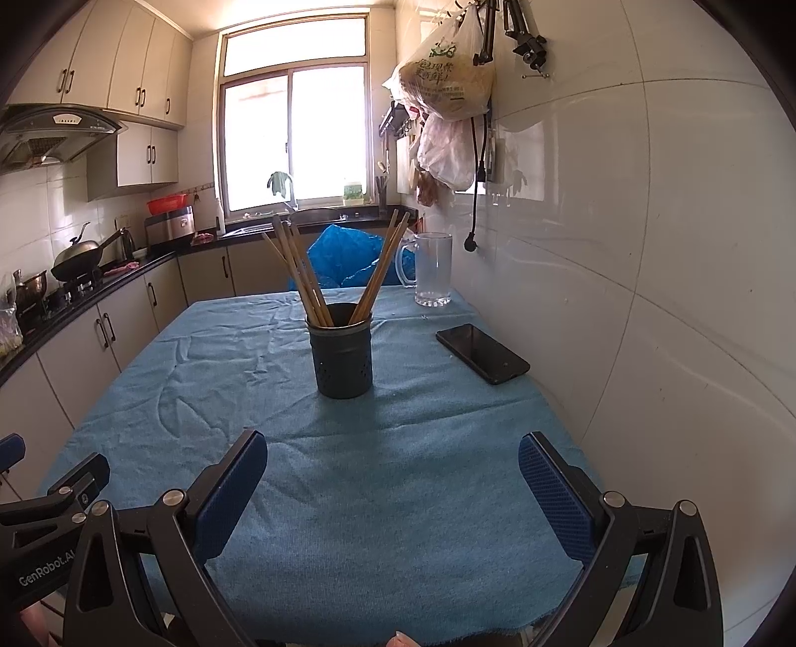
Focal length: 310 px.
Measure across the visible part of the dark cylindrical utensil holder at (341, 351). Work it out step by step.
Actual size ~ 12.3 cm
Opposite edges: (339, 303), (340, 398)
Size in the image = sqrt((340 - 339)**2 + (398 - 303)**2) = 95 px
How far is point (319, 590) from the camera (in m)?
0.167
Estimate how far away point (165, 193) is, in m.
1.632
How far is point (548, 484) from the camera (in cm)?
8.3
